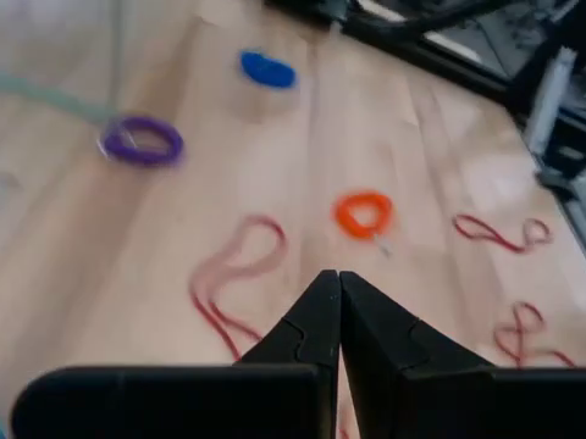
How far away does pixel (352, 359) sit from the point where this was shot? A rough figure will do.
9 centimeters
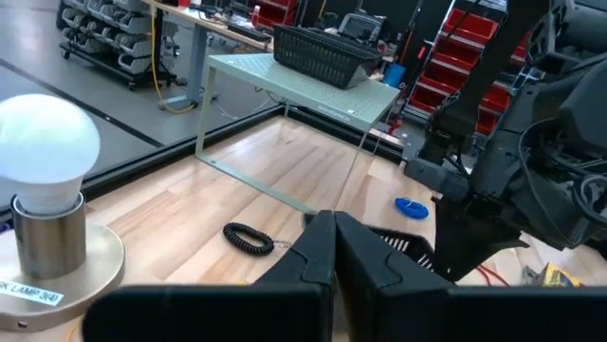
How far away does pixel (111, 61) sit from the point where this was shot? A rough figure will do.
265 centimeters
